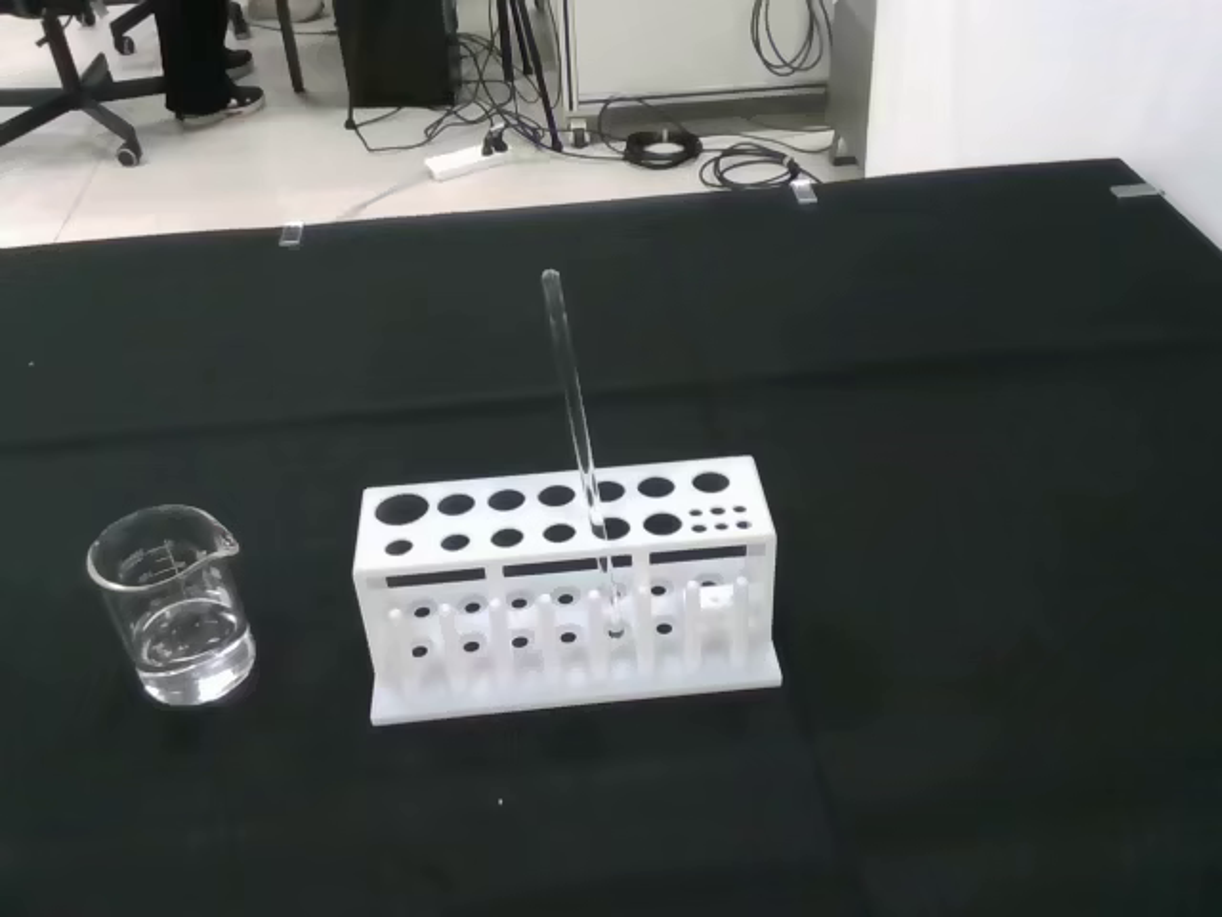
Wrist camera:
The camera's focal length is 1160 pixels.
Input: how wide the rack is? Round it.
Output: Roughly 13 cm
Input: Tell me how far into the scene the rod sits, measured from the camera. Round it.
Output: Roughly 59 cm
